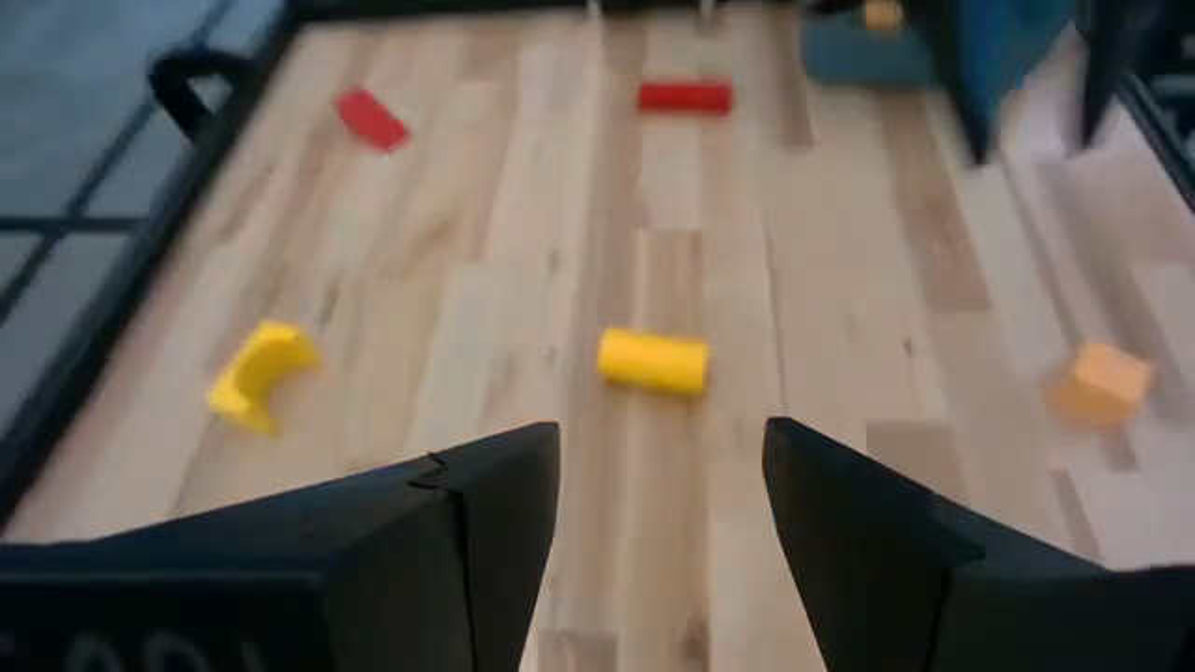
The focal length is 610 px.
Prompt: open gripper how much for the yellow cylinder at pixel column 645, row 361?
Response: 2.9 centimeters

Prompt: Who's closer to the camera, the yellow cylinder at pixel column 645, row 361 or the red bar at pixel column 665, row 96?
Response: the yellow cylinder

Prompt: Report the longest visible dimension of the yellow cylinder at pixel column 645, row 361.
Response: 6.1 centimeters

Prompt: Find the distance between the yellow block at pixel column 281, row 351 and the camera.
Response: 38.0 centimeters

